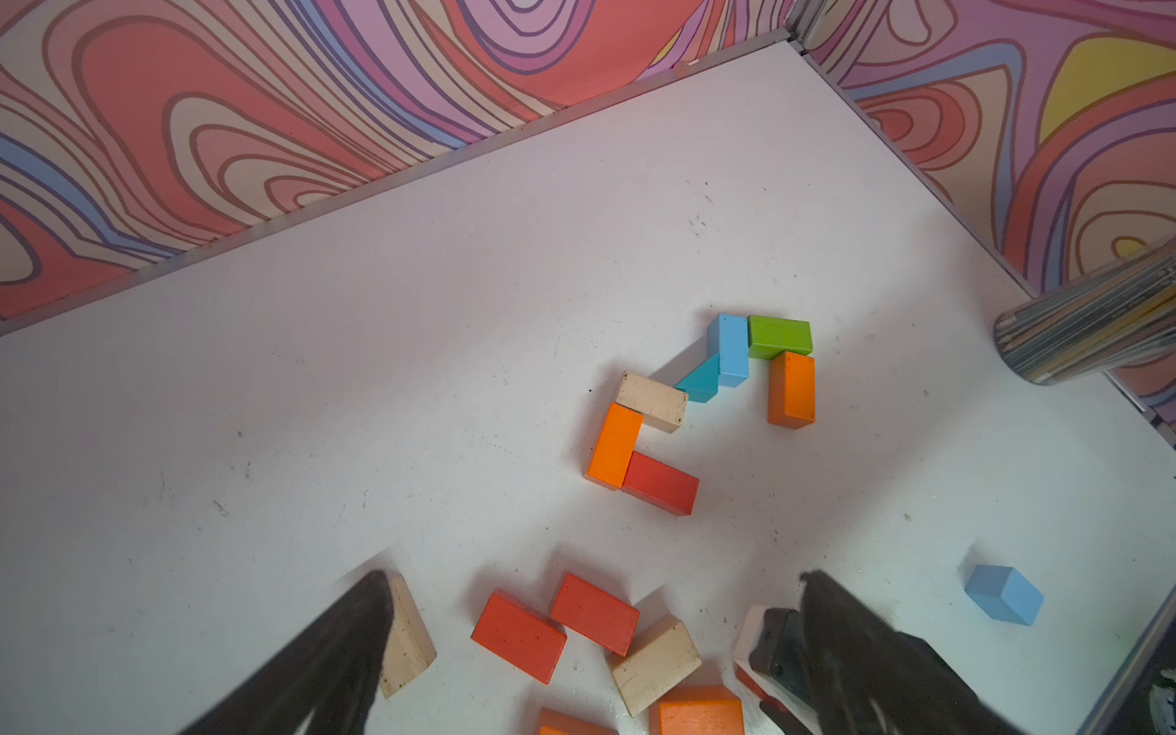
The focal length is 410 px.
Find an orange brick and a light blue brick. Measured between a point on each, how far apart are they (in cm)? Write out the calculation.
Orange brick: pixel (794, 369), depth ≈ 37.4 cm
Light blue brick: pixel (1006, 595), depth ≈ 32.7 cm
Offset in the image plane ≈ 22.3 cm
Depth offset = 37.4 - 32.7 = 4.7 cm
Straight-line distance = √(offset in the image plane² + depth offset²) = √(22.3² + 4.7²) = 22.8 cm
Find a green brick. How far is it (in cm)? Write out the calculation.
Location: (778, 335)
Edges: (749, 338), (811, 338)
Span in the image = 811 - 749 = 62 px
Actual span ≈ 6.0 cm
Depth = focal length × actual span / span in the image = 410 × 6.0 / 62 = 39.7 cm
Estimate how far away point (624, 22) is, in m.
0.470
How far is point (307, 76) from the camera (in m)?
0.341
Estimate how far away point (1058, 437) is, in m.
0.415
